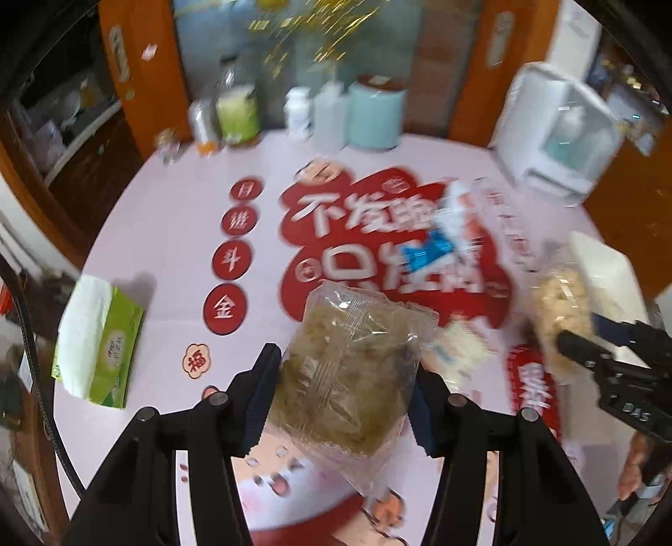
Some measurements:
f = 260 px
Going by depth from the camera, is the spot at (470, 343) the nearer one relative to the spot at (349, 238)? Yes.
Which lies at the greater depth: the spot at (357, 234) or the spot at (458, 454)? Between the spot at (458, 454) and the spot at (357, 234), the one that lies farther from the camera is the spot at (357, 234).
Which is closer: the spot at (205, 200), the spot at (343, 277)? Between the spot at (205, 200) and the spot at (343, 277), the one closer to the camera is the spot at (343, 277).
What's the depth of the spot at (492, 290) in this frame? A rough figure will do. The spot at (492, 290) appears at a camera distance of 305 mm.
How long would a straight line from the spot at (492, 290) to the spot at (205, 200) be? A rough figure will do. The spot at (492, 290) and the spot at (205, 200) sit about 447 mm from each other.
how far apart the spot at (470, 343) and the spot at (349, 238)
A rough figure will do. The vector from the spot at (470, 343) to the spot at (349, 238) has a length of 197 mm.
